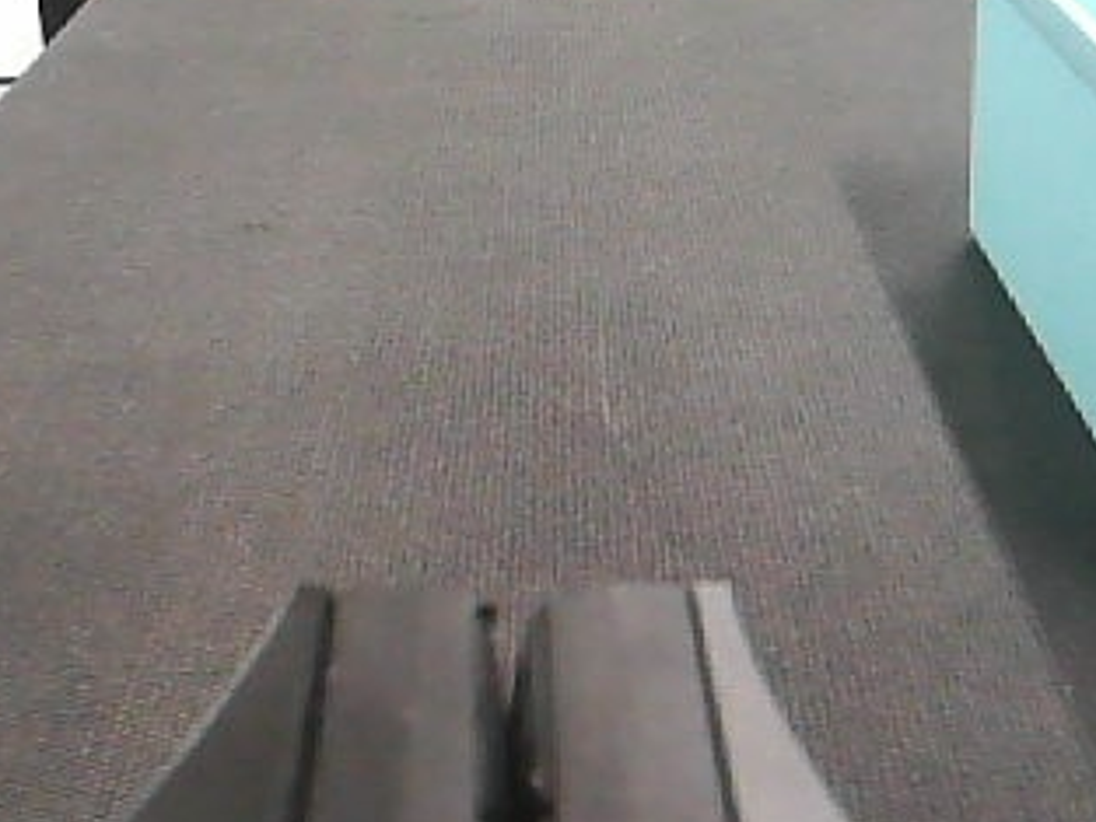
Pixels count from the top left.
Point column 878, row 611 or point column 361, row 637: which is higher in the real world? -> point column 361, row 637
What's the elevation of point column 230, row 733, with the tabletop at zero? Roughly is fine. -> 159 millimeters
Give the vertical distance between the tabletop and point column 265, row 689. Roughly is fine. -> 158 millimeters
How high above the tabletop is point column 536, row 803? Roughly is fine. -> 158 millimeters
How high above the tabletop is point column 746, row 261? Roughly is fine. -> 0 millimeters
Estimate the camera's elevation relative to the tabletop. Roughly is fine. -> 219 millimeters
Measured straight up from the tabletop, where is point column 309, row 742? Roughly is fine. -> 159 millimeters
